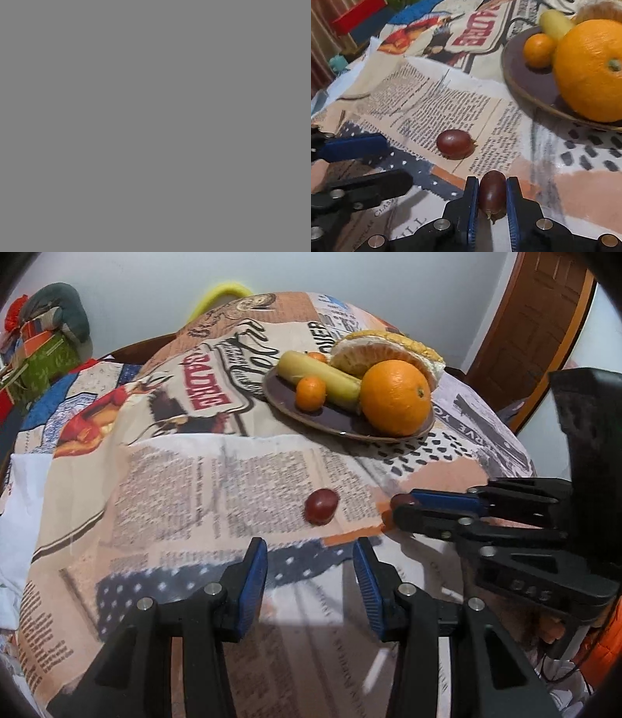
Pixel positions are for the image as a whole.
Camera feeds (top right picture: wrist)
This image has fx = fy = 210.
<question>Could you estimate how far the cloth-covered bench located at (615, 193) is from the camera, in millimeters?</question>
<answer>101 millimeters</answer>
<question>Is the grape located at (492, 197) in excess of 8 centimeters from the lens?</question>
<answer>Yes</answer>
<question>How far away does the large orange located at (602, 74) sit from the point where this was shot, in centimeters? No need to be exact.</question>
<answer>9 centimeters</answer>
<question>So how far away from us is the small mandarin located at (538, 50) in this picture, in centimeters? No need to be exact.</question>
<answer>17 centimeters</answer>
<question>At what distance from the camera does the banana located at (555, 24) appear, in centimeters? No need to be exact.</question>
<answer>18 centimeters</answer>
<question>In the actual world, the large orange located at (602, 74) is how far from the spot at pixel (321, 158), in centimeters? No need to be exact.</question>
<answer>19 centimeters</answer>
